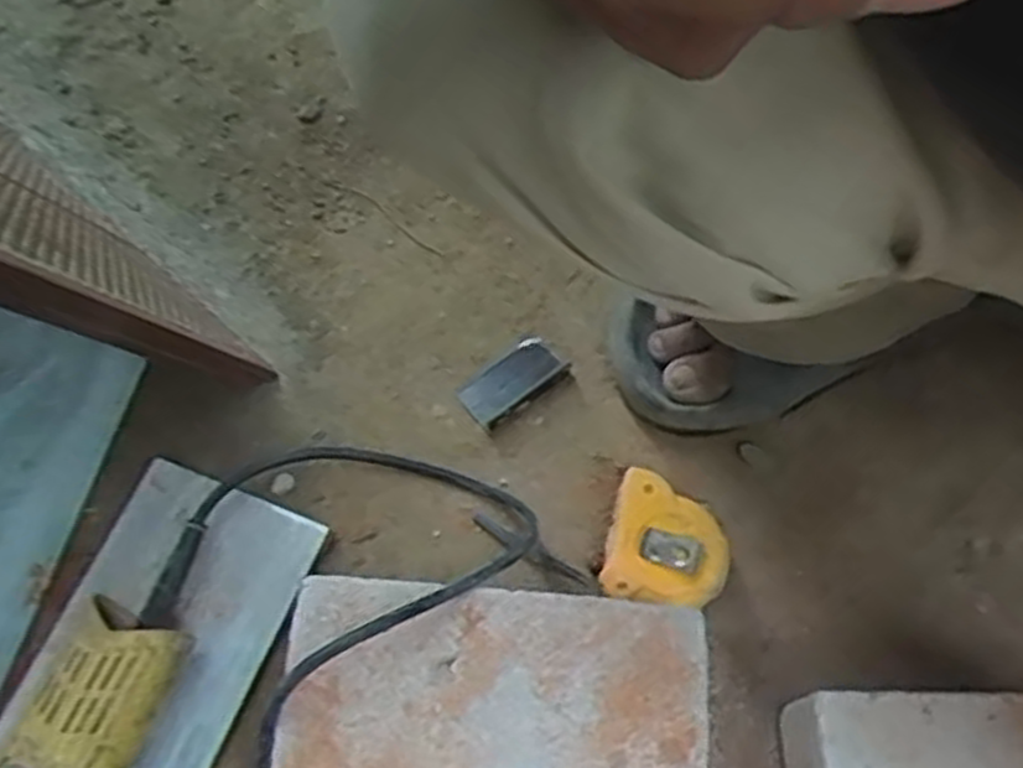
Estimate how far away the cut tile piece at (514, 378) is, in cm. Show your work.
Opposite edges: (470, 415), (552, 350)
Physical span ≈ 6.4 cm
Span in pixels = √((552 - 470)² + (415 - 350)²) = 105 px
Focal length ≈ 970 px
Distance from the camera = focal length · physical span / span in pixels = 970 · 6.4 / 105 = 59.1 cm
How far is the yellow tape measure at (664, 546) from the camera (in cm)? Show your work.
Opposite edges: (650, 469), (623, 598)
Physical span ≈ 7.3 cm
Span in pixels = √((650 - 623)² + (598 - 469)²) = 132 px
Distance from the camera = focal length · physical span / span in pixels = 970 · 7.3 / 132 = 53.6 cm
